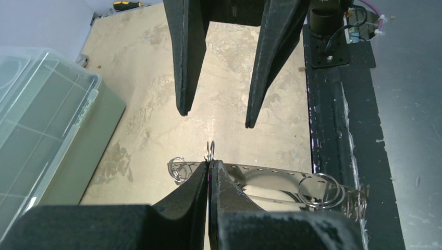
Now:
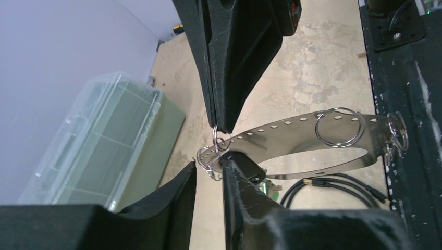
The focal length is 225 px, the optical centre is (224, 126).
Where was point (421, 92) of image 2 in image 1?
[343, 109]
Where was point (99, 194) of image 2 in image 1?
[10, 195]
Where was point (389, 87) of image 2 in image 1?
[321, 101]
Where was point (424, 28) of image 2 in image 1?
[349, 55]
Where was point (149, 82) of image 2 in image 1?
[81, 61]
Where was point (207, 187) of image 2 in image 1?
[147, 183]
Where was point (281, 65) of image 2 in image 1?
[231, 66]
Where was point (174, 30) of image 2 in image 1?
[115, 5]
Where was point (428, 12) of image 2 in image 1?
[352, 42]
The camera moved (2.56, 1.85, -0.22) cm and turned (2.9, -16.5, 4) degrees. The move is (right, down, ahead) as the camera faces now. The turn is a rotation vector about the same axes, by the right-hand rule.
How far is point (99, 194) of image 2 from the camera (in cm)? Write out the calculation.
Match in image 1: (10, 195)
Lens distortion: small
Without the rotation = (10, 195) rotated by (-2.9, 16.5, -4) degrees = (111, 204)
Shift in x = 111 - 99 = 12 px
Pixels from centre = 111 - 224 = -113 px
Depth = (focal length * move right - pixels from centre * move ahead) / shift = (225 * 2.56 - (-113) * (-0.22)) / 12 = (576 - 24.86) / 12 = 551.14 / 12 = 45.9 cm
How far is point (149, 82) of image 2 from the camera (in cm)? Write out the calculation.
Match in image 1: (81, 61)
Lens distortion: small
Without the rotation = (81, 61) rotated by (-2.9, 16.5, -4) degrees = (158, 87)
Shift in x = 158 - 149 = 9 px, too small to triangulate
Depth ~ 82.3 cm
